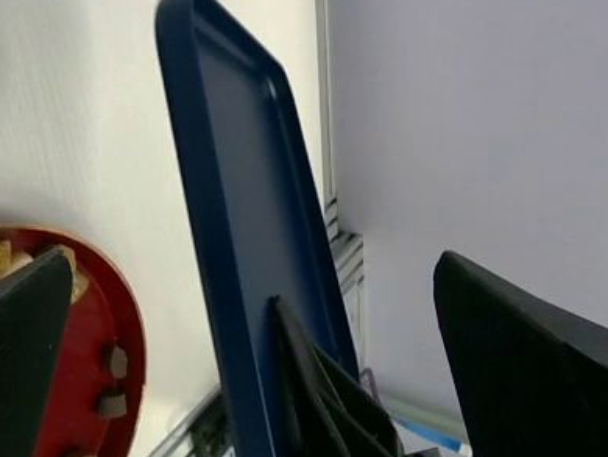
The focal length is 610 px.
Who is nearer to the camera, the spot at (x=357, y=11) or the spot at (x=262, y=409)? Tell me briefly. -> The closer one is the spot at (x=262, y=409).
Does the spot at (x=169, y=134) appear deeper in the image than the spot at (x=345, y=350)? -> yep
Which one is less deep in the scene, the spot at (x=384, y=283) or the spot at (x=588, y=105)? Tell me briefly. -> The spot at (x=588, y=105), it seems.
What's the camera depth reading for the spot at (x=303, y=208), in cm? A rough figure will do. Tell me briefly. -> It's 37 cm away.
If you measured straight from the spot at (x=384, y=283) to the spot at (x=357, y=11) with a ruler, what would you get, in cm? A rough figure will do. Tell me briefly. -> Around 41 cm.
Please compute the straight-line distance between the spot at (x=262, y=409) and the spot at (x=345, y=350). [cm] A rough figure will do. Tell me briefly. -> About 20 cm, straight-line.
Using depth, how far is the spot at (x=588, y=105) from the spot at (x=303, y=208), in cm? A rough figure will do. Tell me briefly. -> They're about 46 cm apart.
